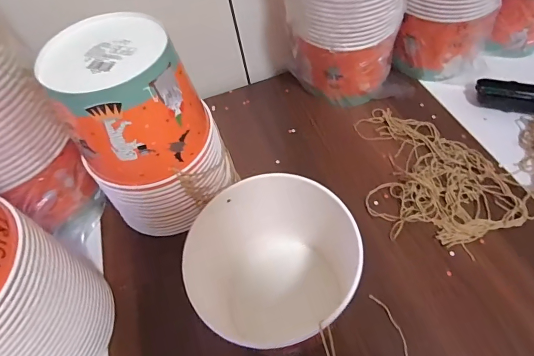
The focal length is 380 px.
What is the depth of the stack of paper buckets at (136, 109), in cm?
47.4
